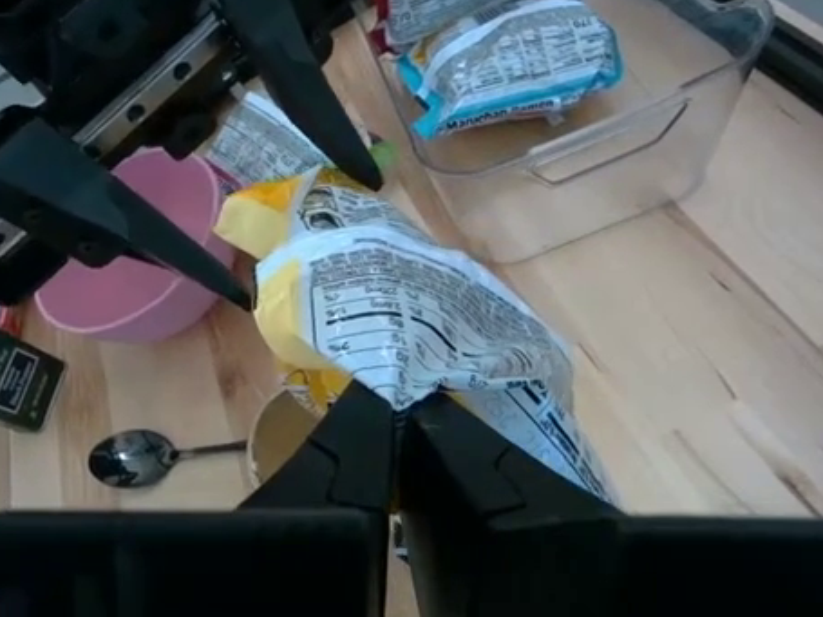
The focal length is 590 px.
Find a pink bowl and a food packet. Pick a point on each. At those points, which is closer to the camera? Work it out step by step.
Pink bowl: pixel (82, 297), depth ~ 42.7 cm
Food packet: pixel (525, 56), depth ~ 37.2 cm
Compare the depths: 37.2 < 42.7
Closer: food packet
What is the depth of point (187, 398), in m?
0.406
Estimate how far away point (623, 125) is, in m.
0.269
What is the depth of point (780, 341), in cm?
29.0
